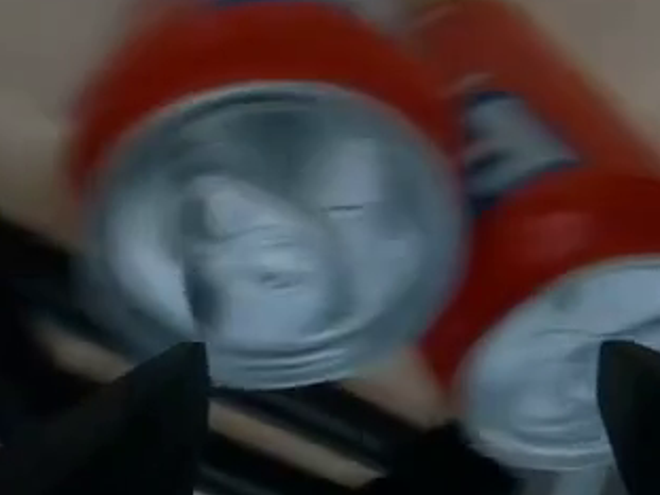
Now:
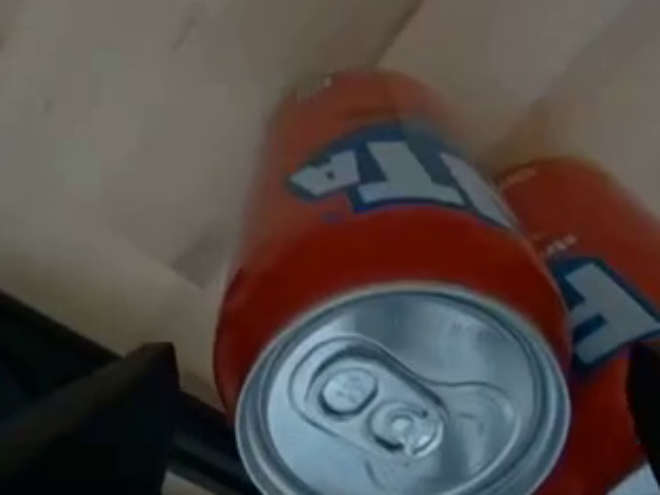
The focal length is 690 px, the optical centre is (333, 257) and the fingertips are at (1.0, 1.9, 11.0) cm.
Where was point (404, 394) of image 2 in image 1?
[276, 221]
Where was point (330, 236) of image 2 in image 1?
[191, 27]
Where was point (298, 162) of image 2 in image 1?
out of view
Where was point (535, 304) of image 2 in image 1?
[428, 120]
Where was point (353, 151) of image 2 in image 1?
out of view
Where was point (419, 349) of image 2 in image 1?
[297, 171]
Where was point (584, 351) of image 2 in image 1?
[482, 182]
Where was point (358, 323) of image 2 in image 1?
[228, 140]
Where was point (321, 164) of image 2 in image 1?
out of view
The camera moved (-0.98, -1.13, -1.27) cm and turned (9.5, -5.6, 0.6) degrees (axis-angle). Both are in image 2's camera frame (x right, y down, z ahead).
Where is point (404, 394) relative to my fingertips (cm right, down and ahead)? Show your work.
In image 1: (276, 221)
Lens distortion: small
Corrected for the turn = (276, 221) rotated by (-9.5, 5.6, -0.6) degrees = (344, 336)
Disparity in x = 344 - 404 = -60 px
Pixels from centre = 344 - 333 = 11 px
Depth = (focal length * move right - pixels from centre * move ahead) / disparity = (690 * (-0.98) - 11 * (-1.27)) / (-60) = (-676.2 - (-13.97)) / (-60) = -662.23 / (-60) = 11.0 cm
Right of the camera = (x - centre x) * depth / focal length = (404 - 333) * 11.0 / 690 = 1.1 cm
Down from the camera = (y - centre y) * depth / focal length = (394 - 257) * 11.0 / 690 = 2.2 cm
From the fingertips = (right, down, depth) - fingertips = (1.1, 2.2, 11.0) - (1.0, 1.9, 11.0) = (0.1, 0.3, 0.0) cm
Between the fingers? yes
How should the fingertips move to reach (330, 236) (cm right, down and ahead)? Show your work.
In image 1: (191, 27)
Lens distortion: small
Corrected for the turn = (191, 27) rotated by (-9.5, 5.6, -0.6) degrees = (263, 152)
Disparity in y = 152 - 236 = -84 px
Pixels from centre = 152 - 257 = -105 px
Depth = (focal length * move down - pixels from centre * move ahead) / disparity = (690 * (-1.13) - (-105) * (-1.27)) / (-84) = (-779.7 - 133.35) / (-84) = -913.05 / (-84) = 10.9 cm
Right of the camera = (x - centre x) * depth / focal length = (330 - 333) * 10.9 / 690 = 0.0 cm
Down from the camera = (y - centre y) * depth / focal length = (236 - 257) * 10.9 / 690 = -0.3 cm
From the fingertips = (right, down, depth) - fingertips = (0.0, -0.3, 10.9) - (1.0, 1.9, 11.0) = (-1.0, -2.2, -0.1) cm
Between the fingers? no
